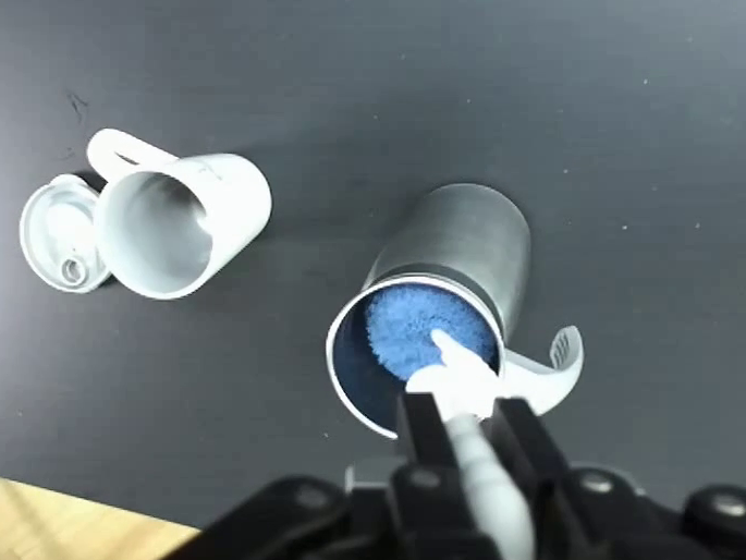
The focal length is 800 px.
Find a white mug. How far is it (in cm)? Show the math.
Position in the image: (147, 223)
Edge pixels: (154, 297), (183, 158)
Apparent span = sqrt((183 - 154)^2 + (297 - 158)^2) = 142 px
Real span: about 9.0 cm
Distance from the camera = focal length * real span / apparent span = 800 * 9.0 / 142 = 50.7 cm
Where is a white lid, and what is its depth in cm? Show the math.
Position in the image: (54, 221)
Edge pixels: (52, 179), (70, 292)
Apparent span = sqrt((70 - 52)^2 + (292 - 179)^2) = 114 px
Real span: about 9.1 cm
Distance from the camera = focal length * real span / apparent span = 800 * 9.1 / 114 = 63.9 cm
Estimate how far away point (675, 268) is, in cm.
54.8
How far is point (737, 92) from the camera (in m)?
0.499
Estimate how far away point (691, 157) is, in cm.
51.9
